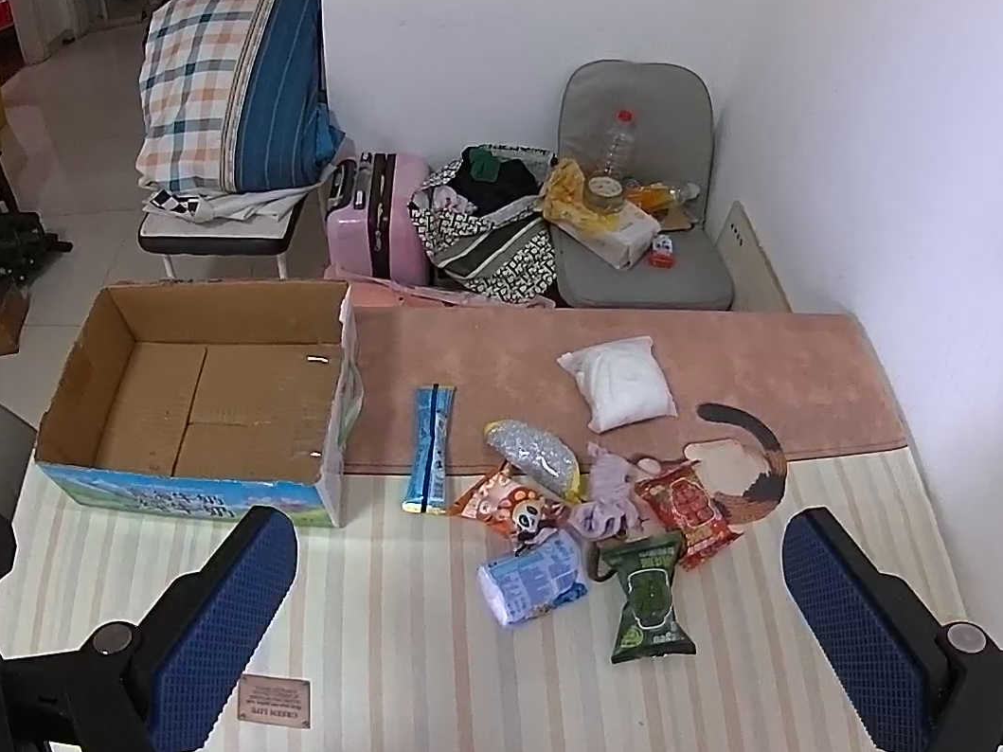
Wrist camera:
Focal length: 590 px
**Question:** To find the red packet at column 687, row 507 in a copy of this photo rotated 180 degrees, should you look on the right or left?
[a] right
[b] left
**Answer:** [b] left

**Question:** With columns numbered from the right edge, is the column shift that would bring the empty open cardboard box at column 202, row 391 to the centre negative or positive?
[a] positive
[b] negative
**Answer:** [b] negative

